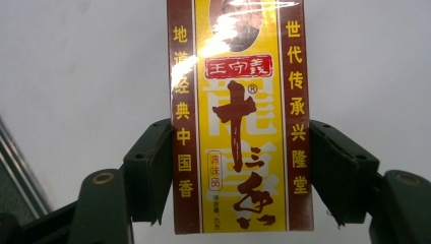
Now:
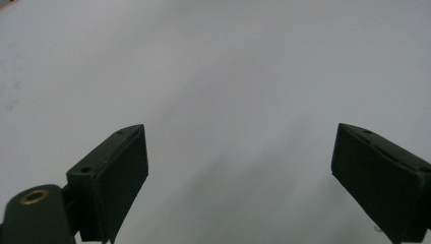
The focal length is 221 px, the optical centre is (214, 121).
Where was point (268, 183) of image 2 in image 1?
[358, 99]
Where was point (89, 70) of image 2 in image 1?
out of view
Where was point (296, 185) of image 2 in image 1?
[382, 101]
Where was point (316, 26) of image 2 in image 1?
out of view
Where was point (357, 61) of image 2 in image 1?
out of view
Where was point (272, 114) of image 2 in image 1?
[367, 36]
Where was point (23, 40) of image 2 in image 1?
out of view
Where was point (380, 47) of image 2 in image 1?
out of view
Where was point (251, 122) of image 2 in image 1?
[345, 43]
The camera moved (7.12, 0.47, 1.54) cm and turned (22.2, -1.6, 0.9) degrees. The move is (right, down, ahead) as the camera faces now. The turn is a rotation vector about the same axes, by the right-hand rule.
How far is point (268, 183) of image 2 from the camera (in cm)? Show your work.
Same point in image 1: (358, 99)
Lens distortion: small
Corrected for the turn = (358, 99) rotated by (-22.2, 1.6, -0.9) degrees = (373, 184)
Parallax in x = 373 - 268 = 105 px
Pixels from centre = 373 - 214 = 159 px
Depth = (focal length × move right - pixels from centre × move ahead) / parallax = (221 × 7.12 - 159 × 1.54) / 105 = (1573.52 - 244.86) / 105 = 1328.66 / 105 = 12.7 cm
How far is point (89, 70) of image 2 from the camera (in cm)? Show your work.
Same point in image 1: out of view, so can't triangulate
Depth ≈ 19.9 cm
